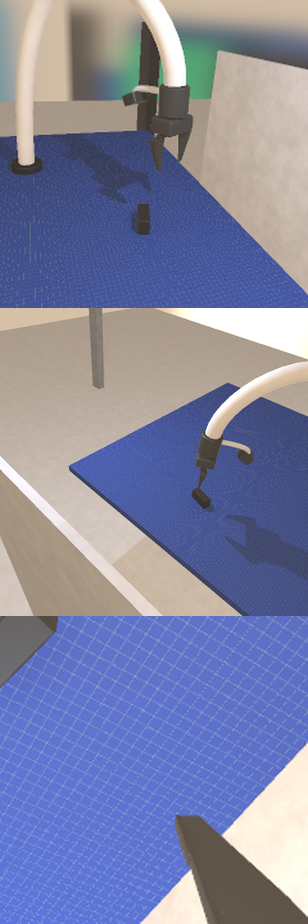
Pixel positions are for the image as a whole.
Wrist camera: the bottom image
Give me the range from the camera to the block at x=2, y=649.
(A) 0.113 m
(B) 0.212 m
B
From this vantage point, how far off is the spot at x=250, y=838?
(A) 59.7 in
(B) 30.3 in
B
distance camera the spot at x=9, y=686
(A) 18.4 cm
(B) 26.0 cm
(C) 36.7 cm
B
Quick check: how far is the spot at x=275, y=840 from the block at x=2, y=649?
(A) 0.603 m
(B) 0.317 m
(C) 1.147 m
A
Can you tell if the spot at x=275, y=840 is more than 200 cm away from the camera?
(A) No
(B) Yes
A
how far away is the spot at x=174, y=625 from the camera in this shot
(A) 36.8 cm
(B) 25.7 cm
B
